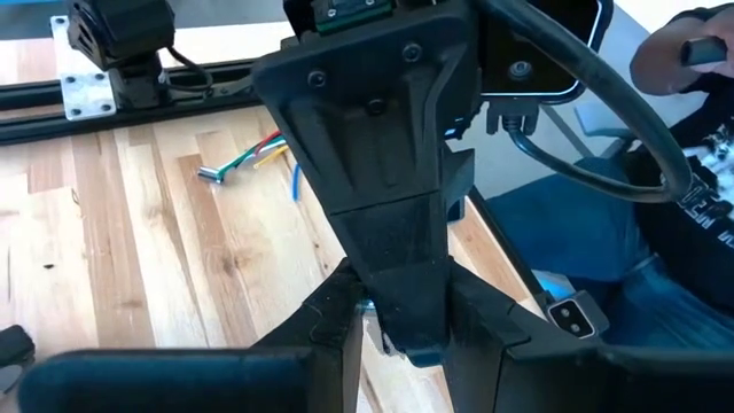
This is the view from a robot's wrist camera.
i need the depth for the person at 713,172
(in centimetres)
Around 59.2 cm
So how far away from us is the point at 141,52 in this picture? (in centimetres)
Around 37.8 cm
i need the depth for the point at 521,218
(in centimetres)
Around 79.7 cm
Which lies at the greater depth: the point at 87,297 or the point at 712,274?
The point at 712,274
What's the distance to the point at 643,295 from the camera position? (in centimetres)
Around 72.1 cm
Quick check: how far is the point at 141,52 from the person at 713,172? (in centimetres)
Around 82.4 cm
